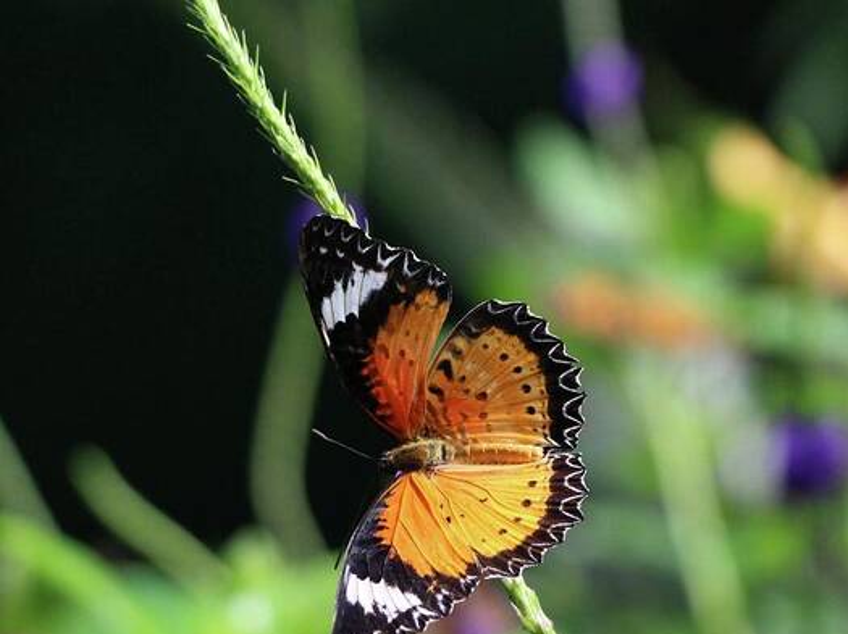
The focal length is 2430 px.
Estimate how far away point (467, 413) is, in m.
0.38
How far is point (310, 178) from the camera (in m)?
0.32
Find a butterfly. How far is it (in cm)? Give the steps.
Pixel: (441, 434)
Opposite edges: (409, 250), (461, 599)
Span in the image = √((461 - 409)² + (599 - 250)²) = 353 px
Physical span ≈ 5.4 cm
Distance = focal length · physical span / span in the image = 2430 · 5.4 / 353 = 37.2 cm
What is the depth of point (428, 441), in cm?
38.4
